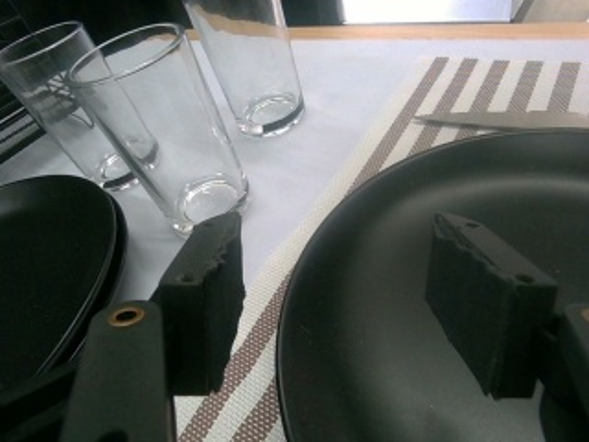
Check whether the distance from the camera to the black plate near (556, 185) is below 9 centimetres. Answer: no
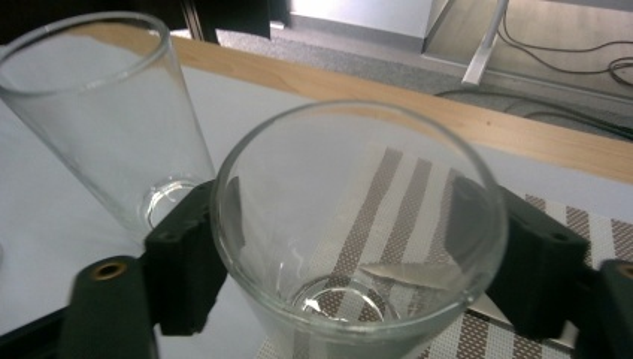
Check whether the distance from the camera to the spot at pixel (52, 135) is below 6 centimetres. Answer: no
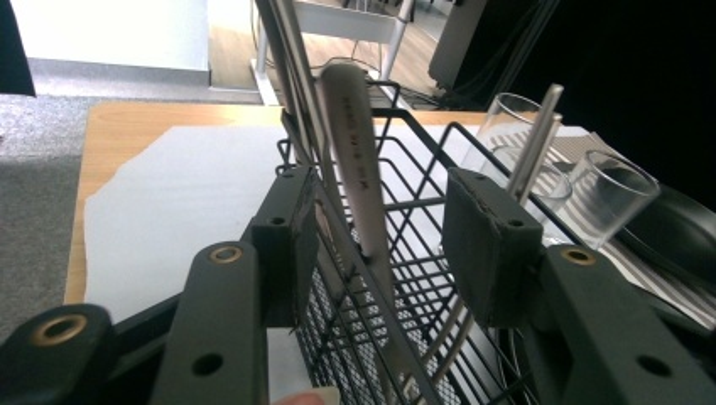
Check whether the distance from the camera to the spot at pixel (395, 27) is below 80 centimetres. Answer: no
